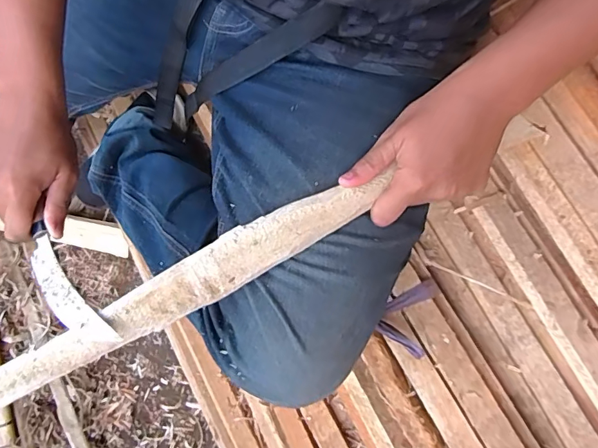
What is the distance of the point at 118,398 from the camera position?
2.937 feet

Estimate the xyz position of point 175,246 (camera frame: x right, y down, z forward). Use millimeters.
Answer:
(-130, 23, 453)

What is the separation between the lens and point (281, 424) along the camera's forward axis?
0.60 metres

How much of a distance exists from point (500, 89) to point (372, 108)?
0.10m

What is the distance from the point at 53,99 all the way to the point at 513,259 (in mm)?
507

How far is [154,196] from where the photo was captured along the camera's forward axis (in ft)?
1.69

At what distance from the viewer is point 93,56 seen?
18.48 inches

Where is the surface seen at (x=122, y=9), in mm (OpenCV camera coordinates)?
(-187, -226, 441)

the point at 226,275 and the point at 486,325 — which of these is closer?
the point at 226,275

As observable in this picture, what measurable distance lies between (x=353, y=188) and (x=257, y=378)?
171 mm

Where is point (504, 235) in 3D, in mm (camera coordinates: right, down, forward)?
(225, 12, 560)

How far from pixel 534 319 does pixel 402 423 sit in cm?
19.0

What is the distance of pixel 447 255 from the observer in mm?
559

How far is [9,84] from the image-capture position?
0.33 meters

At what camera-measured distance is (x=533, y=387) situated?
535mm

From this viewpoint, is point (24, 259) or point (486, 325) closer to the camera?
point (486, 325)

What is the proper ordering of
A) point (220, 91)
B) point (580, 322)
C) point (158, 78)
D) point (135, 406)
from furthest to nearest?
point (135, 406), point (580, 322), point (158, 78), point (220, 91)

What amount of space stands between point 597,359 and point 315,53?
43.1cm

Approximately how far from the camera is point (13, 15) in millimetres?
315

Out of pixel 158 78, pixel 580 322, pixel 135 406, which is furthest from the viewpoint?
pixel 135 406

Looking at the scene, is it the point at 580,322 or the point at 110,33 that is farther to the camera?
the point at 580,322

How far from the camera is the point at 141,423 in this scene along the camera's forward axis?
88.8 centimetres

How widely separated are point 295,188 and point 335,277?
8.1 cm
